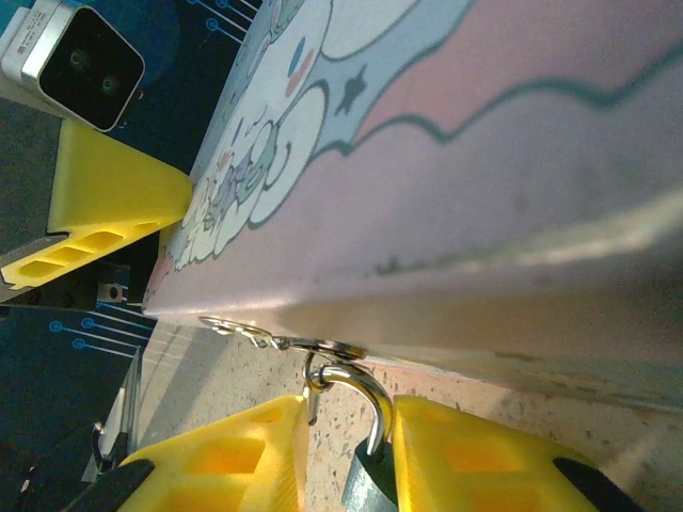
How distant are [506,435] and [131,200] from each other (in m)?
0.118

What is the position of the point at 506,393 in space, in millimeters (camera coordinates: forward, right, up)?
(100, 39, -32)

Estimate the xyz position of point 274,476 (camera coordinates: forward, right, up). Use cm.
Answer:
(6.1, -1.0, -3.2)

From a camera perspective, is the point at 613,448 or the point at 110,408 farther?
the point at 110,408

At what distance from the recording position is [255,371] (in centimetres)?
23.5

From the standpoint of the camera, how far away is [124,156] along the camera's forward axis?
12.7cm

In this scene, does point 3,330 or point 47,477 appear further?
point 3,330

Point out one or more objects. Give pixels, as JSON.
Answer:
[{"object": "padlock", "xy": [366, 485]}, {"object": "latch ring", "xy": [310, 371]}]

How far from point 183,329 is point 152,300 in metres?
0.338

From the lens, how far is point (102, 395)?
27.38 inches

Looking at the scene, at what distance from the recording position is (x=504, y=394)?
3.96 inches

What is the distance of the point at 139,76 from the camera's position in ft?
0.676

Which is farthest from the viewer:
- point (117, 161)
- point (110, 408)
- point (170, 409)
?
point (110, 408)

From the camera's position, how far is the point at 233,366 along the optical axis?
0.270m

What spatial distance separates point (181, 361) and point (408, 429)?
1.215 ft

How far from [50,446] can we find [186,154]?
0.528 m

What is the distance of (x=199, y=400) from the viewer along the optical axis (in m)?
0.306

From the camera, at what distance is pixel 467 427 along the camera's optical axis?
7.4 centimetres
